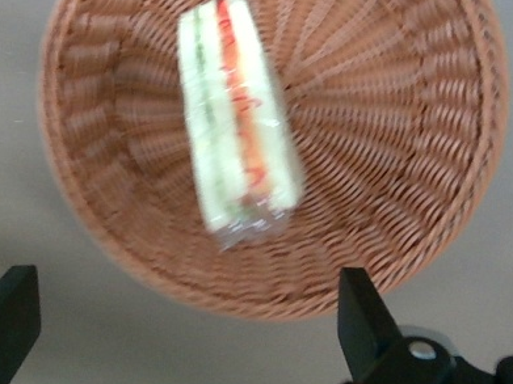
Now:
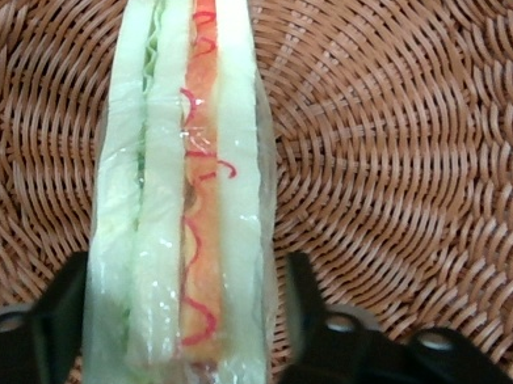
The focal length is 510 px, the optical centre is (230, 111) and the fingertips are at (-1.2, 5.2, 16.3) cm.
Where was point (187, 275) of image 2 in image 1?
[245, 158]
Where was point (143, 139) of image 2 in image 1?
[207, 98]
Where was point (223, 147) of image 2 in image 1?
[250, 91]
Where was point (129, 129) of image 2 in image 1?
[198, 94]
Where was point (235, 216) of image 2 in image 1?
[265, 125]
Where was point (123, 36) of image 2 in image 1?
[181, 45]
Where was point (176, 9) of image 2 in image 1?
[208, 22]
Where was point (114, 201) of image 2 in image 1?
[199, 132]
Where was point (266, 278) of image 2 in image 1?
[289, 152]
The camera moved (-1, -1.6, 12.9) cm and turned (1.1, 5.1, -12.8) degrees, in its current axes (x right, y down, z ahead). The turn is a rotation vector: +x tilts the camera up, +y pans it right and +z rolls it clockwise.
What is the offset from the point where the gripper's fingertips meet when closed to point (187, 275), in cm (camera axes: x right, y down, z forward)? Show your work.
Same point in image 1: (245, 158)
Lens distortion: small
With the camera's turn undone = (245, 158) rotated by (-1.1, -5.1, 12.8) degrees = (188, 165)
Parallax in y = 165 - 275 = -110 px
Pixels from centre = 165 - 111 = 54 px
Depth = (focal length × move down - pixels from centre × move ahead) / parallax = (510 × (-1.6) - 54 × 12.9) / (-110) = (-816 - 696.6) / (-110) = -1512.6 / (-110) = 13.8 cm
Right of the camera = (x - centre x) × depth / focal length = (187 - 230) × 13.8 / 510 = -1.2 cm
Down from the camera = (y - centre y) × depth / focal length = (275 - 111) × 13.8 / 510 = 4.4 cm
From the fingertips = (right, down, depth) - fingertips = (-1.2, 4.4, 13.8) - (-1.2, 5.2, 16.3) = (0.0, -0.8, -2.5) cm
Between the fingers? maybe
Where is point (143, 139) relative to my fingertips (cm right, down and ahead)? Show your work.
Same point in image 1: (207, 98)
Lens distortion: small
With the camera's turn undone = (207, 98) rotated by (-1.1, -5.1, 12.8) degrees = (164, 98)
Parallax in y = 98 - 139 = -41 px
Pixels from centre = 98 - 111 = -13 px
Depth = (focal length × move down - pixels from centre × move ahead) / parallax = (510 × (-1.6) - (-13) × 12.9) / (-41) = (-816 - (-167.7)) / (-41) = -648.3 / (-41) = 15.8 cm
Right of the camera = (x - centre x) × depth / focal length = (143 - 230) × 15.8 / 510 = -2.7 cm
Down from the camera = (y - centre y) × depth / focal length = (139 - 111) × 15.8 / 510 = 0.9 cm
From the fingertips = (right, down, depth) - fingertips = (-2.7, 0.9, 15.8) - (-1.2, 5.2, 16.3) = (-1.5, -4.3, -0.5) cm
Between the fingers? no
